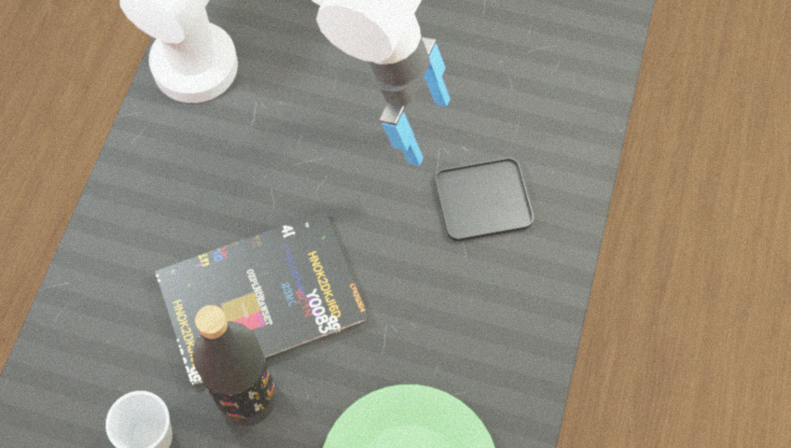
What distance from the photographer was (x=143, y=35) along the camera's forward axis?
242.9 centimetres

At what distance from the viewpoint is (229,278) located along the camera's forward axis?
55.27 inches

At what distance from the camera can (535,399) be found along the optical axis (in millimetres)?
1352

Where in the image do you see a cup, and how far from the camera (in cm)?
[139,422], 133.2 cm

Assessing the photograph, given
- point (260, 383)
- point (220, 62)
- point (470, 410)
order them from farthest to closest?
point (220, 62), point (470, 410), point (260, 383)

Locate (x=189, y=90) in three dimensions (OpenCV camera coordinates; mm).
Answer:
(-291, -190, 1499)

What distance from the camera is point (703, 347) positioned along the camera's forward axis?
2.13 meters

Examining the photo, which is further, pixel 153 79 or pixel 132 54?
pixel 132 54

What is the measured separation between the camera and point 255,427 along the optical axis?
133.6 cm

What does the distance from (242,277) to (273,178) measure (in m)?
0.16

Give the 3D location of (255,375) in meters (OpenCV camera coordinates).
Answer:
(-0.158, 0.170, 1.189)

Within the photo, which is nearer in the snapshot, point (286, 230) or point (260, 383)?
point (260, 383)

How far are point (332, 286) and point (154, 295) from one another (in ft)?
0.78

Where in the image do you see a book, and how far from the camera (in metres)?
(267, 288), 1.398 metres

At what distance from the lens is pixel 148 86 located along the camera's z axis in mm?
1541

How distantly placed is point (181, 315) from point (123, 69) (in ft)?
3.81

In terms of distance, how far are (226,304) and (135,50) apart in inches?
47.14

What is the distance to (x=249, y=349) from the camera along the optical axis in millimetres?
1163

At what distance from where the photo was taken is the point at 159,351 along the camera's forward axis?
54.21 inches
